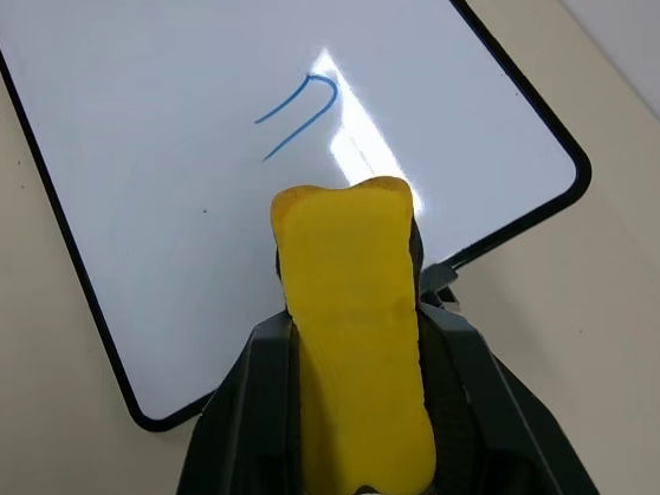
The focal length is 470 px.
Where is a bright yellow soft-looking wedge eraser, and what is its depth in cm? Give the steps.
Pixel: (345, 265)
Edge pixels: (340, 189), (367, 486)
Apparent size = sqrt((367 - 340)**2 + (486 - 189)**2) = 298 px
Actual size ~ 5.5 cm
Depth = focal length * actual size / apparent size = 470 * 5.5 / 298 = 8.7 cm
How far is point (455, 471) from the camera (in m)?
0.068
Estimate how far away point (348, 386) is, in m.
0.081
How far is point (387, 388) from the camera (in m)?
0.080
